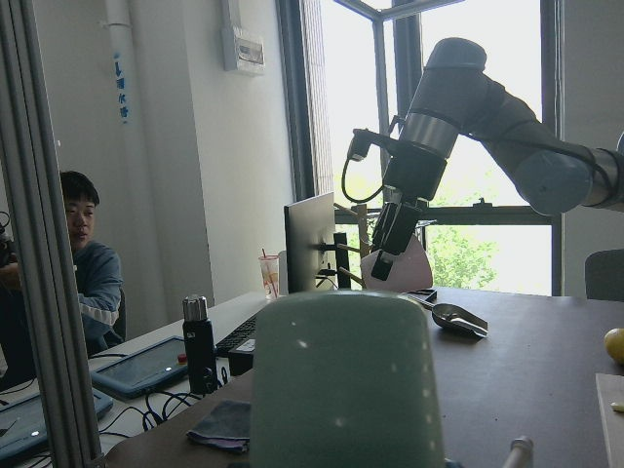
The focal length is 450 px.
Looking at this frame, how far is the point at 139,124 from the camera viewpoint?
2.62 meters

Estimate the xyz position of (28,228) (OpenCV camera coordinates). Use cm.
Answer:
(-37.5, -1.1, 59.8)

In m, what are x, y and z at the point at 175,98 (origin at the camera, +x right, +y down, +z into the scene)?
(-0.764, -0.771, 2.538)

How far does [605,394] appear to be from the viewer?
0.78 metres

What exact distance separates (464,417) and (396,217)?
1.378ft

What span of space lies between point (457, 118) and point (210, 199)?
219.1 cm

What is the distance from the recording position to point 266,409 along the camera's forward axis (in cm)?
12.6

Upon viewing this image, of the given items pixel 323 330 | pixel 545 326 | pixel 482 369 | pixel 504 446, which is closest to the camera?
pixel 323 330

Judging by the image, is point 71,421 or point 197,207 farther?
point 197,207

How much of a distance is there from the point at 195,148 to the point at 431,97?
2.14 metres

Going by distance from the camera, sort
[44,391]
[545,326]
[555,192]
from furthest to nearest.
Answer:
[545,326], [44,391], [555,192]

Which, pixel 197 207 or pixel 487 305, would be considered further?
pixel 197 207

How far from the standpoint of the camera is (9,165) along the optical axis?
0.58 meters

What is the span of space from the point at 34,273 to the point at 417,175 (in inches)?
20.55

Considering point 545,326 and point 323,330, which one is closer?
point 323,330

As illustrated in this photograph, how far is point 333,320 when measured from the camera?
12.6 cm

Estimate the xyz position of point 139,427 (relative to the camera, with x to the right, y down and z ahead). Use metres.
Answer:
(-0.379, 0.419, 0.993)

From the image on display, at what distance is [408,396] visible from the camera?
11.9 centimetres

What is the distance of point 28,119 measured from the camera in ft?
1.95

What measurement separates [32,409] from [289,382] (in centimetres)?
118.0

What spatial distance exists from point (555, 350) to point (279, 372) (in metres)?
1.05

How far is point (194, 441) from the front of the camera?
2.470 ft

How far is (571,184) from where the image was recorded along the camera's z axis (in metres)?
0.56
